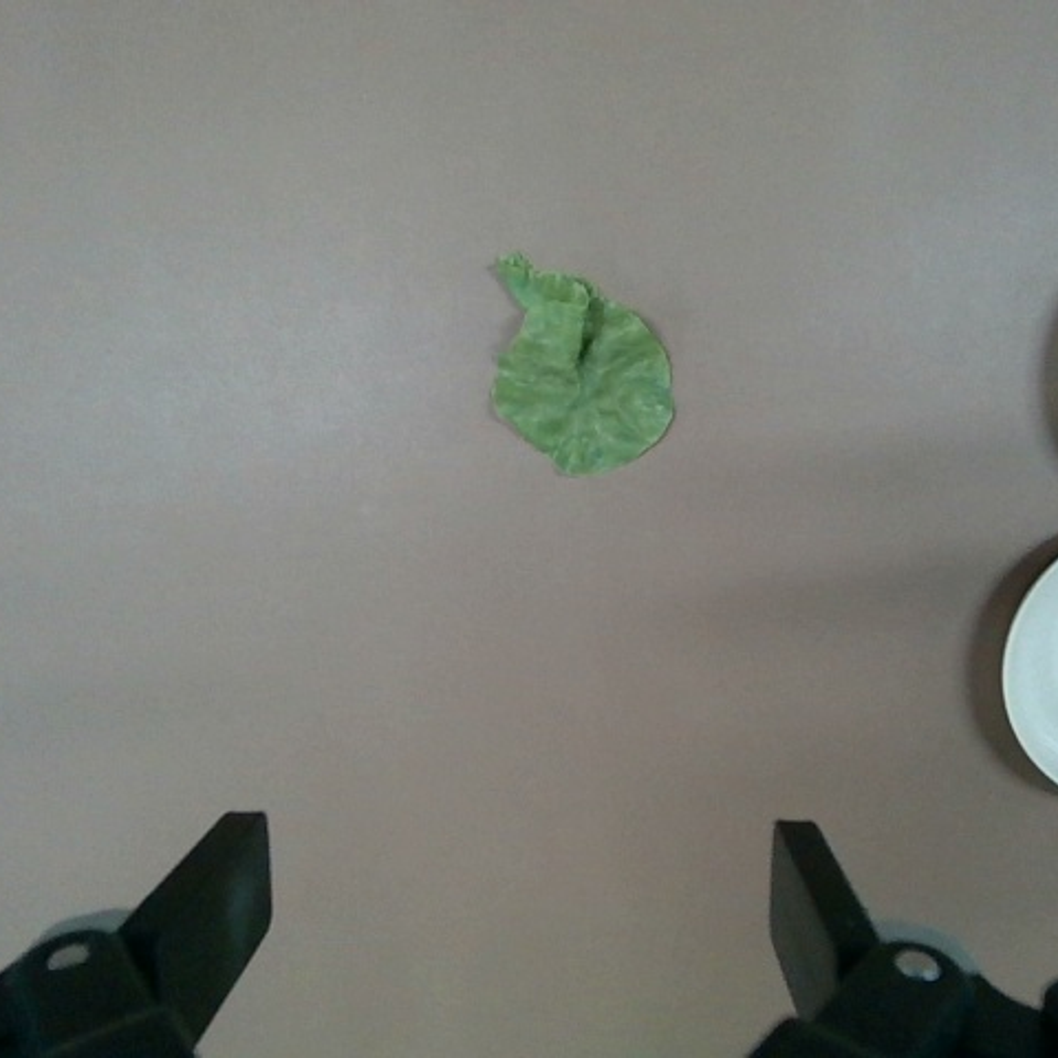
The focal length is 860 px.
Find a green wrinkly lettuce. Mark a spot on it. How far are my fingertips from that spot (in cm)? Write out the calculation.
Where the fingertips would meet: at (522, 861), depth: about 16.4 cm
Green wrinkly lettuce: at (580, 391), depth: about 54.3 cm
Forward = object depth - fingertip depth = 54.3 - 16.4 = 37.9 cm
Right of the fingertips: about 1.4 cm
Down from the fingertips: about -15.6 cm
Straight-line distance = sqrt(forward^2 + right^2 + down^2) = sqrt(37.9^2 + 1.4^2 + (-15.6)^2) = 41.0 cm
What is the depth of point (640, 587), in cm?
56.9
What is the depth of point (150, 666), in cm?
58.1
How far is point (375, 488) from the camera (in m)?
0.561
